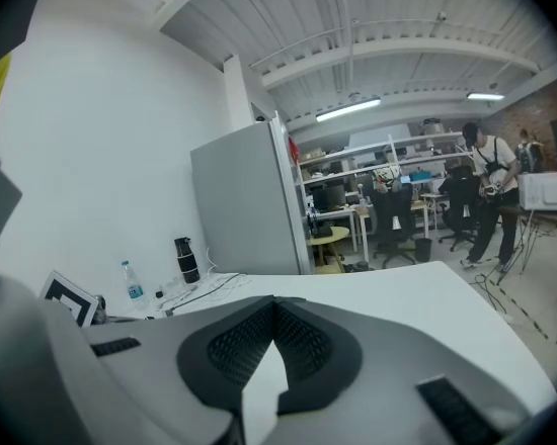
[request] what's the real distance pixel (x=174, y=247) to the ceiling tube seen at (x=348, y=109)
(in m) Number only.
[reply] 3.05
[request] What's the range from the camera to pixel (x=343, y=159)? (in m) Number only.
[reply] 3.12
